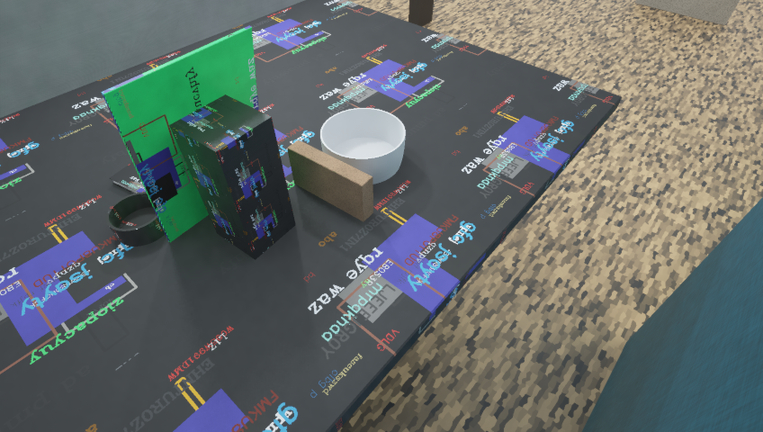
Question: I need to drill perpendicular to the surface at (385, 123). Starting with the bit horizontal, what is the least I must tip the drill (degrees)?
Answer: Around 2 degrees

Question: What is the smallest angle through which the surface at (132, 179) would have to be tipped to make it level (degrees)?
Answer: Around 0 degrees

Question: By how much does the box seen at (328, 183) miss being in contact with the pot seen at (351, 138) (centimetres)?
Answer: Around 2.0 centimetres

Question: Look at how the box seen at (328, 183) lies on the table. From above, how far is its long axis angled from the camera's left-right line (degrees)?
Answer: Around 36 degrees

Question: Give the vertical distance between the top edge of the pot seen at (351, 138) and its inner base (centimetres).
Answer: Around 5.3 centimetres

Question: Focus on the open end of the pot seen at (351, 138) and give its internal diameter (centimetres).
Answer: Around 12.5 centimetres

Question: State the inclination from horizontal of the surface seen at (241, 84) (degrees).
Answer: Around 78 degrees

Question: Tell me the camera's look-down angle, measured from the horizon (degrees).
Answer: Around 47 degrees

